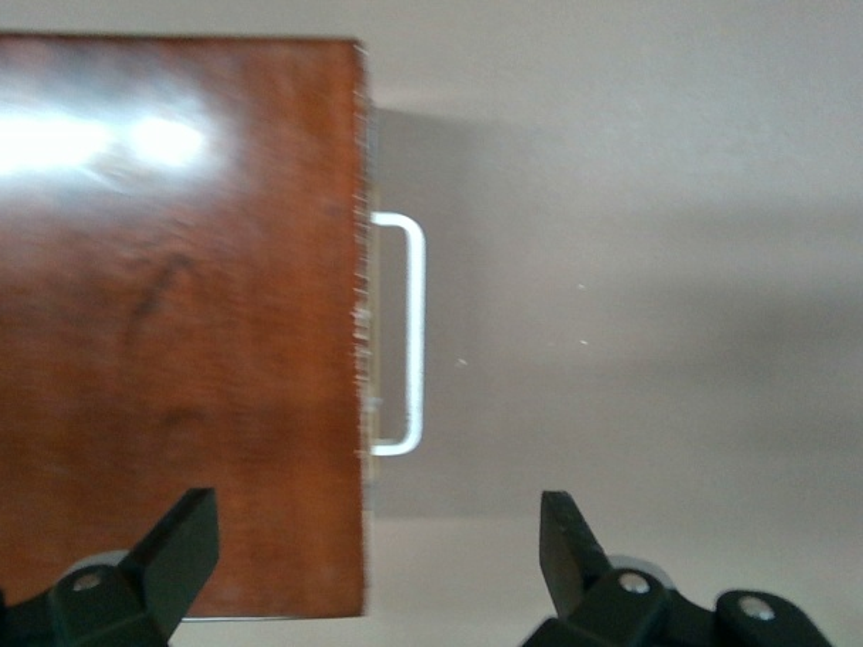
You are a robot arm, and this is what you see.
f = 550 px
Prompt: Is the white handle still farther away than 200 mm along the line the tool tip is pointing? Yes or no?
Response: Yes

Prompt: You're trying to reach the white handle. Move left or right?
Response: Right

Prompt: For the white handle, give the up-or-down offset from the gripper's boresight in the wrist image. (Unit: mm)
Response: Up 71 mm

